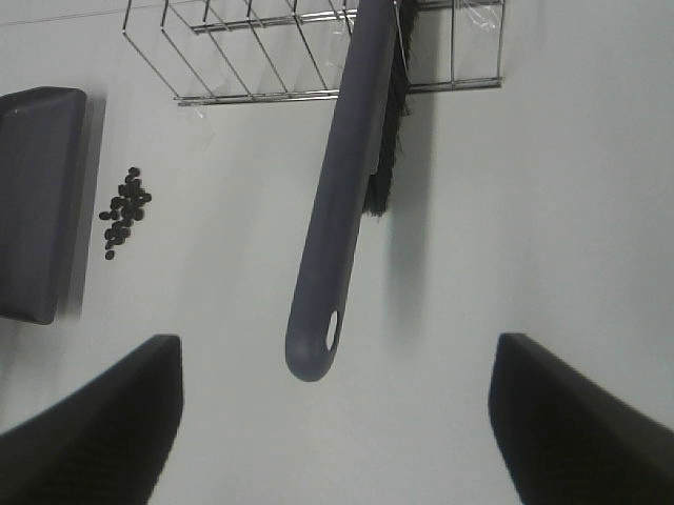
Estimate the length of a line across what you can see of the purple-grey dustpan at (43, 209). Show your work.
Actual span ≈ 23.9 cm
Edge pixels: (43, 87), (43, 324)
Span in the image = 324 - 87 = 237 px
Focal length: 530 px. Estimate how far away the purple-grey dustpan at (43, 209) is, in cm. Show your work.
Distance from the camera = focal length × actual span / span in the image = 530 × 23.9 / 237 = 53.4 cm
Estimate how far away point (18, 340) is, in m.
0.492
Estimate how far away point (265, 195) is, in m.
0.466
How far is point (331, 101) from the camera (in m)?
0.475
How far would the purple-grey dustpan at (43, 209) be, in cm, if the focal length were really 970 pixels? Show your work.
Distance from the camera = focal length × actual span / span in the image = 970 × 23.9 / 237 = 97.8 cm
